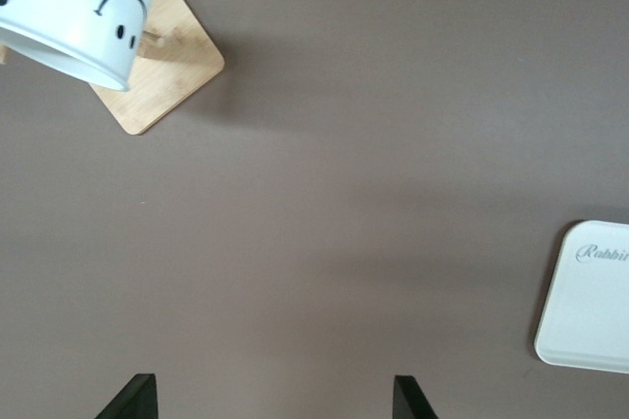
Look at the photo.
Question: Along the gripper's forward direction, how far do the fingertips have left to the mug, in centimeters? Format: JSON
Answer: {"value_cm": 10.1}

Question: Up or down in the image to point at the mug? Format: JSON
Answer: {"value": "up"}

Question: The mug left of the gripper? Format: JSON
Answer: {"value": true}

